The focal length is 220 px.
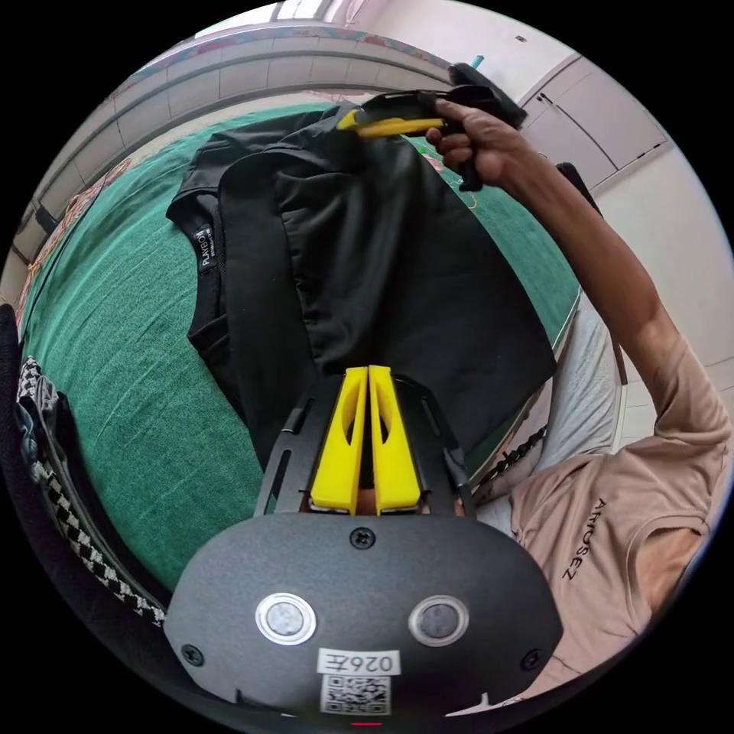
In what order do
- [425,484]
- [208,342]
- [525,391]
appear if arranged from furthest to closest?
[525,391] > [208,342] > [425,484]

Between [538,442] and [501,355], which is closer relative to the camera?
[501,355]

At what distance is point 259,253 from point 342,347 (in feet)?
0.421

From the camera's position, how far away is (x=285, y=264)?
187 millimetres

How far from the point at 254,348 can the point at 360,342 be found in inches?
3.78

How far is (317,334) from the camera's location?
0.196 m

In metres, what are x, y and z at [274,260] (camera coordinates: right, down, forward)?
(-0.093, -0.113, 0.183)

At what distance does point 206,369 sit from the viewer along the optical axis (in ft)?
0.580

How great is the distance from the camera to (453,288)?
23.6 cm

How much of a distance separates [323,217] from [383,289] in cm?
11.4

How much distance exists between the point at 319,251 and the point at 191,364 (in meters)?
0.177

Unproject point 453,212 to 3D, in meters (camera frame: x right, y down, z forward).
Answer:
(0.130, -0.252, 0.264)

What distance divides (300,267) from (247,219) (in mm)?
92

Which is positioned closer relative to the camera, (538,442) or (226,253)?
(226,253)

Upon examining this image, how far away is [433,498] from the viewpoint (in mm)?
62

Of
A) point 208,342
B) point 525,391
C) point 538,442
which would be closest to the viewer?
point 208,342

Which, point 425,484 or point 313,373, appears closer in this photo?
point 425,484

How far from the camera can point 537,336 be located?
0.836ft

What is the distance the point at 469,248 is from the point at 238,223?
294mm

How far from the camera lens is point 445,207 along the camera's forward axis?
26.2cm

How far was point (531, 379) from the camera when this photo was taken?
0.238 m

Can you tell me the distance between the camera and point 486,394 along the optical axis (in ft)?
0.703

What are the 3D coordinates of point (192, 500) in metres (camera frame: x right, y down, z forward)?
(-0.180, 0.127, 0.151)
